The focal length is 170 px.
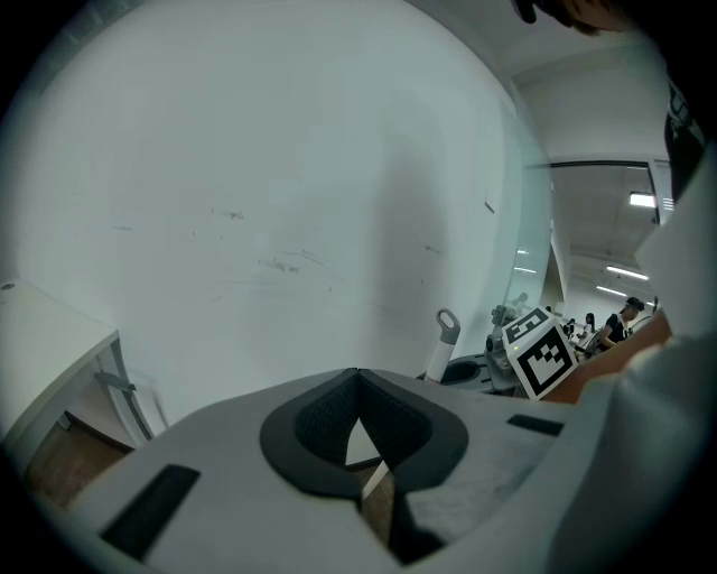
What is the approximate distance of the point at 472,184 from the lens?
49.5 centimetres

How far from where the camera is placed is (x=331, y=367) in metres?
0.434

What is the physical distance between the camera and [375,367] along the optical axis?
498 mm

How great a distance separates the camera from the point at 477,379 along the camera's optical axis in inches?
6.38

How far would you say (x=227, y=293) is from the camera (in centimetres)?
29.9

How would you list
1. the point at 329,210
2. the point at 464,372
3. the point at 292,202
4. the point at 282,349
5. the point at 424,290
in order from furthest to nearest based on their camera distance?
1. the point at 424,290
2. the point at 282,349
3. the point at 329,210
4. the point at 292,202
5. the point at 464,372

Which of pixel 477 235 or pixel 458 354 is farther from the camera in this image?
pixel 458 354

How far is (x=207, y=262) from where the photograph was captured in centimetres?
27.0

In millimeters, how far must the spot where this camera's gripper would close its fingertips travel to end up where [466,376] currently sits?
188

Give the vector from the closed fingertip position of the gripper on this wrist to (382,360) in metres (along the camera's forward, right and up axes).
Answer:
(0.392, 0.064, -0.177)

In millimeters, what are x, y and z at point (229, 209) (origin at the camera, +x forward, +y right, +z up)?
(265, -254, 152)

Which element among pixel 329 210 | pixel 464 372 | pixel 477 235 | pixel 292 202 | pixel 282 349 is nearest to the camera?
pixel 464 372

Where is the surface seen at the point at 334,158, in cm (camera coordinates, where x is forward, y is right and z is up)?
(31.7, -5.5, 28.2)

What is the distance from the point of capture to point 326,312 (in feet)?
1.294

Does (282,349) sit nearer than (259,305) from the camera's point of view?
No

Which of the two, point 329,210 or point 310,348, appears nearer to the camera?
point 329,210

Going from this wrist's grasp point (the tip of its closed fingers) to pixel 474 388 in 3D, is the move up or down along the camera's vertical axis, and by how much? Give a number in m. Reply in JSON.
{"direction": "down", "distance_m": 0.060}

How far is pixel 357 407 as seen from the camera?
97 millimetres

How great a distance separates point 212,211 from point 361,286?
0.365m

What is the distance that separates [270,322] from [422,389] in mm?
356

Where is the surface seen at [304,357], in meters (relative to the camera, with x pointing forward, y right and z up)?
(0.397, -0.139, -0.177)

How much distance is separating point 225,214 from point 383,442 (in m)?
0.405

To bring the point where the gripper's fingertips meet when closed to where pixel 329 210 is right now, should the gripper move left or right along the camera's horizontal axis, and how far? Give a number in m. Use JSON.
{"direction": "left", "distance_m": 0.072}

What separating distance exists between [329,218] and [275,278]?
174 millimetres

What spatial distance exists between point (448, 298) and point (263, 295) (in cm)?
57.0

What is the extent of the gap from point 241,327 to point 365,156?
1.588 ft

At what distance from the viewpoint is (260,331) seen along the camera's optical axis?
0.342m
